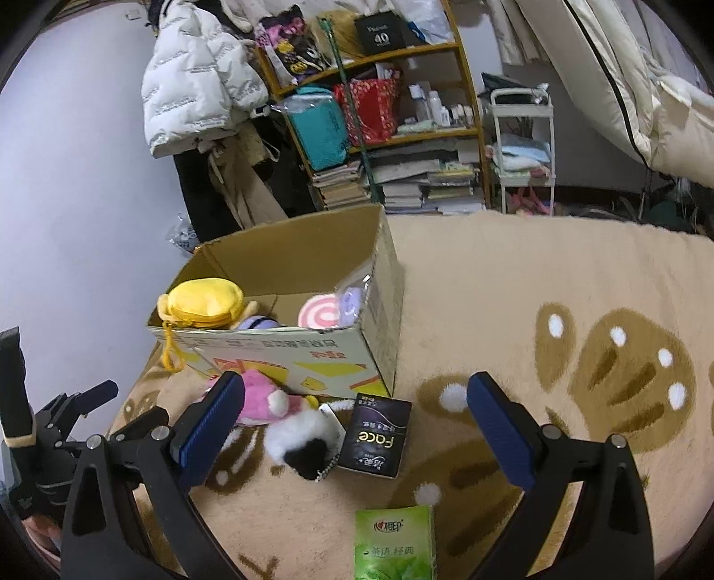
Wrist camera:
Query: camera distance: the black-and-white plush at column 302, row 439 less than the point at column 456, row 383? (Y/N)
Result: Y
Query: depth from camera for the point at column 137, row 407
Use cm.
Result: roughly 32.7 cm
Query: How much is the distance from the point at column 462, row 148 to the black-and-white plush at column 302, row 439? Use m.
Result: roughly 1.053 m
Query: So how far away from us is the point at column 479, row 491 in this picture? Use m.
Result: roughly 0.151 m
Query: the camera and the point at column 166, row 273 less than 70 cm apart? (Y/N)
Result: N
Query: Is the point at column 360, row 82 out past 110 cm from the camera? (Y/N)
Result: N
